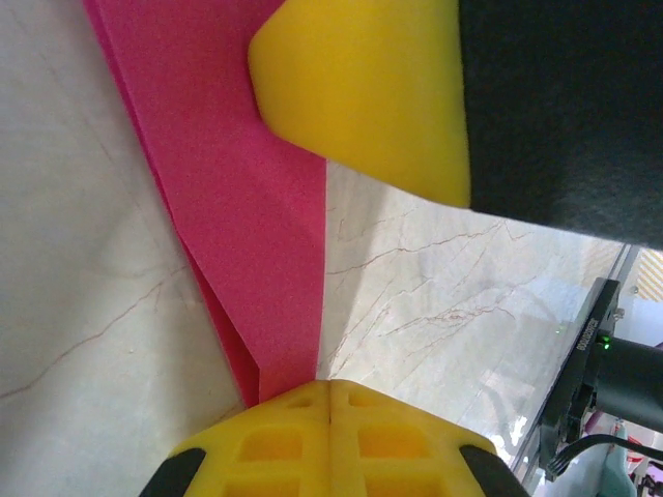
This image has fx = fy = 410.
**Pixel (x=372, y=354) is how far from the camera? [m]**
0.111 m

**Given pixel (x=107, y=445) and pixel (x=330, y=280), return the one closer to the camera.**
pixel (x=107, y=445)

**From the camera's point of view, is pixel (x=259, y=46) or pixel (x=284, y=372) farther away?**
pixel (x=284, y=372)

**Tell me if pixel (x=161, y=191) is beyond 0.1 m from the camera. (Y/N)**
N

**Pixel (x=372, y=354) to pixel (x=161, y=191), how far? [m]**
0.073 m

**How long would a straight line from pixel (x=455, y=427) to pixel (x=284, y=372) be? [m]**
0.035 m

